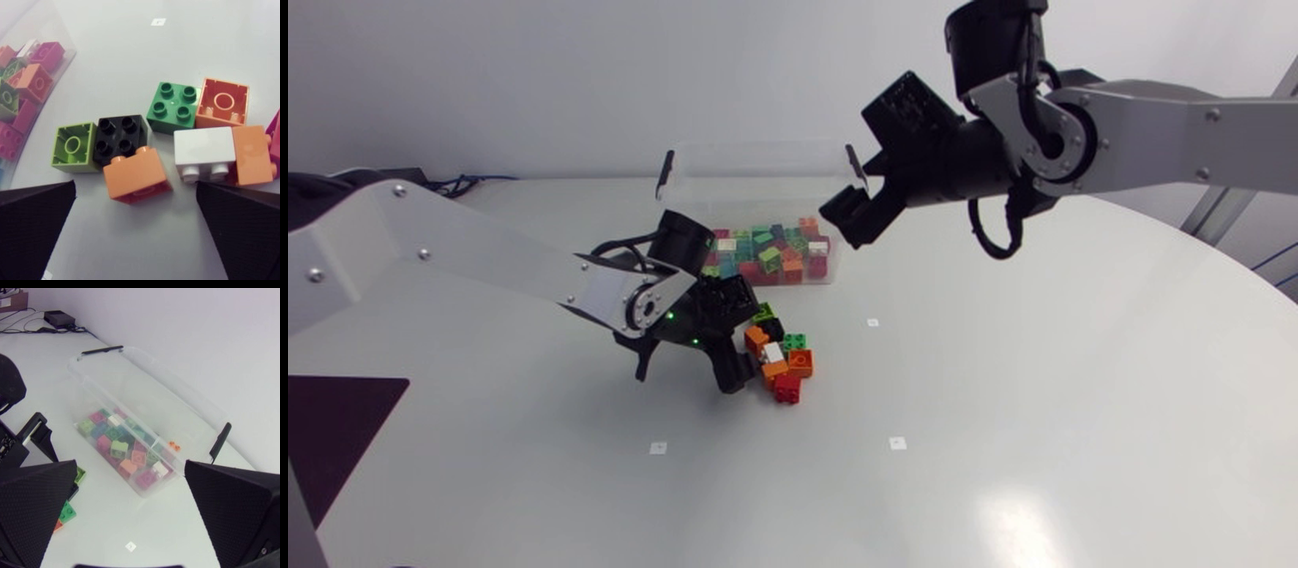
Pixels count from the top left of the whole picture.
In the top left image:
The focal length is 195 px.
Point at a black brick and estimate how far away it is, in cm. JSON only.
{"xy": [119, 137], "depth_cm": 12.8}
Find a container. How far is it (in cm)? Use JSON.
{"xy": [53, 31], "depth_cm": 17.1}
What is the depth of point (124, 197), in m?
0.108
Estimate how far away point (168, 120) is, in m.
0.121
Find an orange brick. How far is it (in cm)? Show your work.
Position in the image: (136, 171)
Edge pixels: (106, 187), (162, 165)
Span in the image = sqrt((162 - 106)**2 + (187 - 165)**2) = 60 px
Actual span ~ 3.2 cm
Depth = focal length * actual span / span in the image = 195 * 3.2 / 60 = 10.4 cm
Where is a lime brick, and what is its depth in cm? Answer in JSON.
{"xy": [76, 145], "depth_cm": 14.0}
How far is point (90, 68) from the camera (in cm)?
19.6
